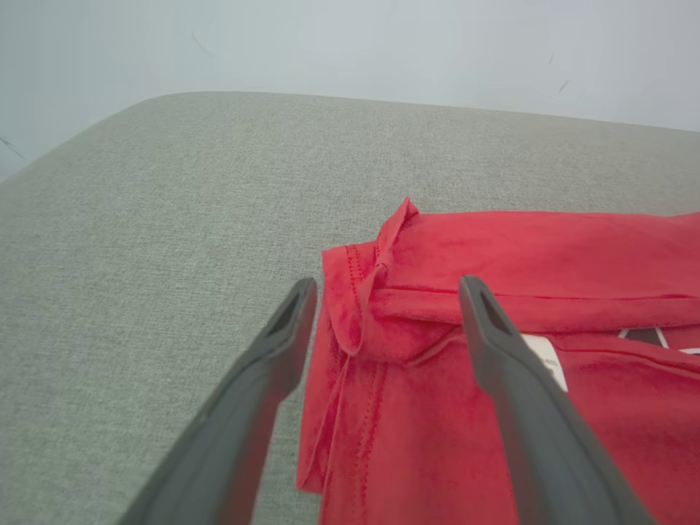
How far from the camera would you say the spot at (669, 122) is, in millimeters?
553
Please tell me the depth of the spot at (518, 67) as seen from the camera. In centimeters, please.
55.1
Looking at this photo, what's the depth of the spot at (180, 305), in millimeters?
185
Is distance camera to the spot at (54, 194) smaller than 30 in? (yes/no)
Yes.
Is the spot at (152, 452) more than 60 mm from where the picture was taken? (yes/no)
Yes.
